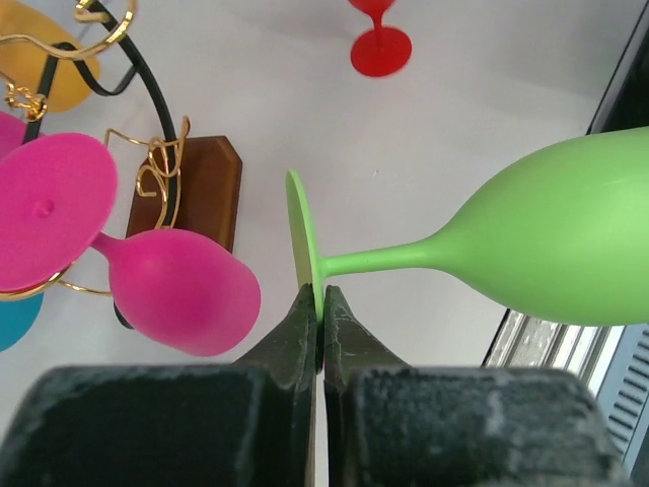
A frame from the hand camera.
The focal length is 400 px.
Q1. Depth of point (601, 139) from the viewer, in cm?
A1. Point (601, 139) sits about 14.4cm away.

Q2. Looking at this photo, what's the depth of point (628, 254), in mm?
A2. The camera is 128mm from point (628, 254).

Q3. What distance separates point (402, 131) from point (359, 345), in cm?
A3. About 39.4cm apart.

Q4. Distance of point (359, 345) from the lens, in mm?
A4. Maybe 88mm.

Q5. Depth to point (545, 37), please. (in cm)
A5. 44.0cm.

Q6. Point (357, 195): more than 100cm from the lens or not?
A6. No

